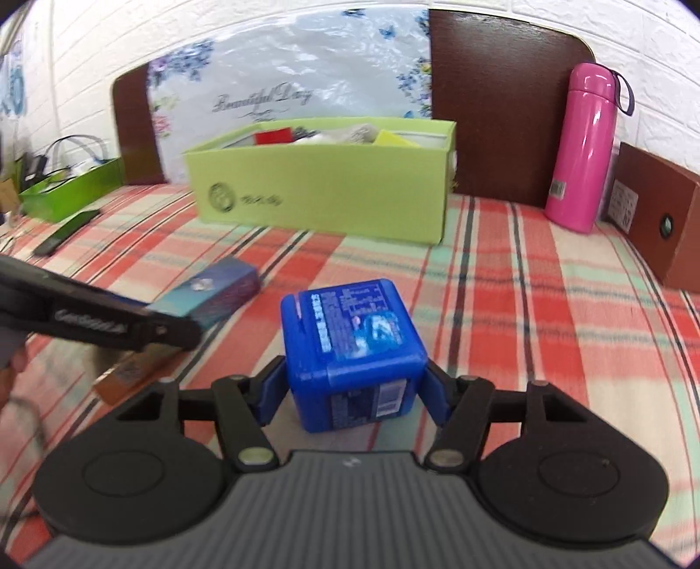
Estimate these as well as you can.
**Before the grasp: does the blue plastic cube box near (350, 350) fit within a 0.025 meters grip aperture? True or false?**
False.

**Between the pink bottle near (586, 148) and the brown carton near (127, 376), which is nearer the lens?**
brown carton

